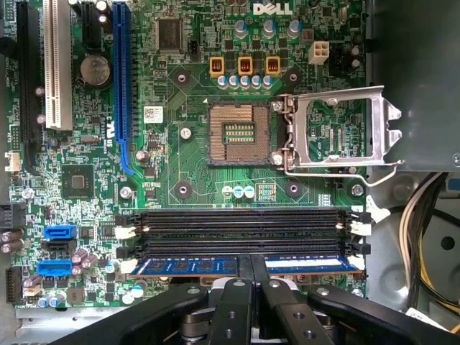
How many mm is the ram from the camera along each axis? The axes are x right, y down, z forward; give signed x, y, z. (-27, 57, 179)
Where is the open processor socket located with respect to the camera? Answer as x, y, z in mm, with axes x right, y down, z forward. (8, -28, 192)
